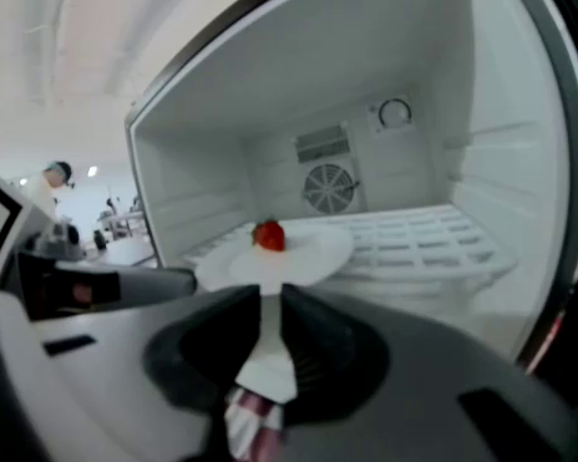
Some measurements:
how far away is the spot at x=312, y=138 from the camera in this shot
In cm, please. A rough figure will do. Number only.
28
Find the depth of the spot at x=380, y=213. In cm, please. A rough figure will do. Number only.
26
distance from camera to the spot at x=196, y=153? In cm, please. A rough figure will do. Number only.
26
Judge whether the spot at x=255, y=112 lies more than 50 cm away from the camera.
No.
